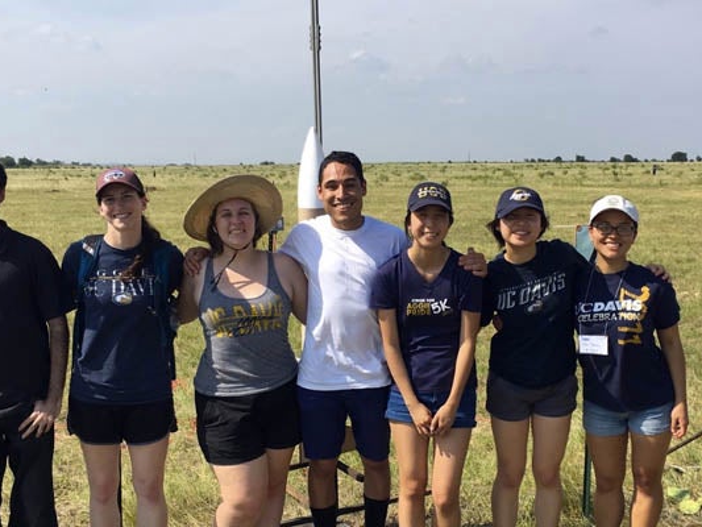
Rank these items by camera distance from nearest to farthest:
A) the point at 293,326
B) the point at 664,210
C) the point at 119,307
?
1. the point at 119,307
2. the point at 293,326
3. the point at 664,210

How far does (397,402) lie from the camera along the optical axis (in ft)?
10.8

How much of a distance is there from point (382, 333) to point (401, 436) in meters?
0.47

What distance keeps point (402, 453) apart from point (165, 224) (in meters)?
20.3

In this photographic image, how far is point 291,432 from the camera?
3.40m

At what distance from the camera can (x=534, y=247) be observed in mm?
3364

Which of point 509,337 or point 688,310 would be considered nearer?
point 509,337

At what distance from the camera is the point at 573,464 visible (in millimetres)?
4969

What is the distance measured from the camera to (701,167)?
67.2 m

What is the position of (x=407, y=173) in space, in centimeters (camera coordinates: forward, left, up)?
(6796, -517, 820)

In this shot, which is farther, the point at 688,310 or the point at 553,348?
the point at 688,310

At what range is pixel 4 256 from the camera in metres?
3.23

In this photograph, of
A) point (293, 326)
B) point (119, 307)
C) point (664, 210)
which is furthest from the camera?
point (664, 210)

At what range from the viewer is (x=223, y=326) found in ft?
10.7

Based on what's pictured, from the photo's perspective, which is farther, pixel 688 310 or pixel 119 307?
pixel 688 310

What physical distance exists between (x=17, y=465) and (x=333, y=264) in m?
1.68

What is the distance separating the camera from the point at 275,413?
11.0ft

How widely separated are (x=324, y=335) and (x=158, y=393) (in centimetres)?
75

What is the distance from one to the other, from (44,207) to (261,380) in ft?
95.5

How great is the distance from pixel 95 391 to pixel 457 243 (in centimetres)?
1382

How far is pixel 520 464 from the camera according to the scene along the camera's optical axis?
3357mm

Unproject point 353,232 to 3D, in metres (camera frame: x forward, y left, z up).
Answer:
(3.47, -0.01, 0.14)

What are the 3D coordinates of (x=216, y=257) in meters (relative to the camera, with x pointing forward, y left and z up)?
(3.44, 0.61, 0.03)
